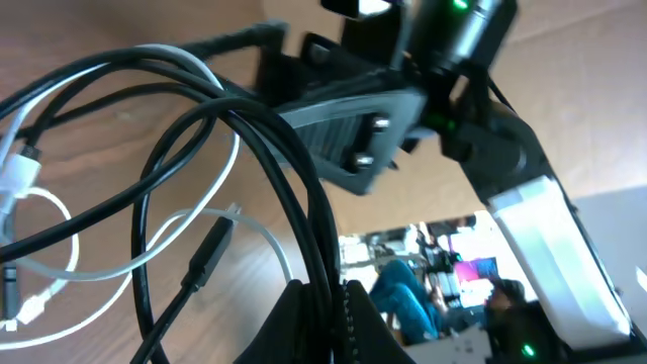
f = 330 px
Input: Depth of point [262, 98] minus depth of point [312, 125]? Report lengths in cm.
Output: ~7.5 centimeters
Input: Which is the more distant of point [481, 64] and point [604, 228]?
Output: Point [604, 228]
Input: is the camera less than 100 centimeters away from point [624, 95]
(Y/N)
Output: Y
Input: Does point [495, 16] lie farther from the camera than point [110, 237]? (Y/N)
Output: N
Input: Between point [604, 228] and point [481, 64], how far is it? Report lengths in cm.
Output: ~312.0 centimeters
